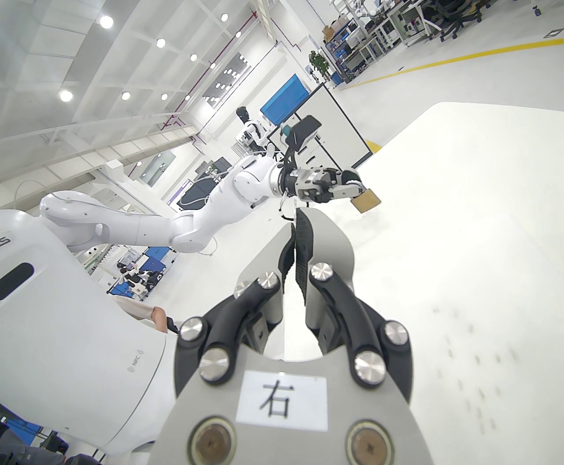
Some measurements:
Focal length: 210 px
Q1. Find the depth of pixel column 81, row 120. Report lengths in centimetres. Just the number.
A1. 353.8

Q2. What distance is pixel column 408, row 38 from the camera at? Report lengths in centimetres. Just the number.
A2. 379.2

Q3. Is pixel column 258, row 283 or pixel column 505, row 223 the nearer one?
A3. pixel column 258, row 283

Q4. Pixel column 161, row 350 vs pixel column 110, row 355, which is nearer the lens?
A4. pixel column 110, row 355

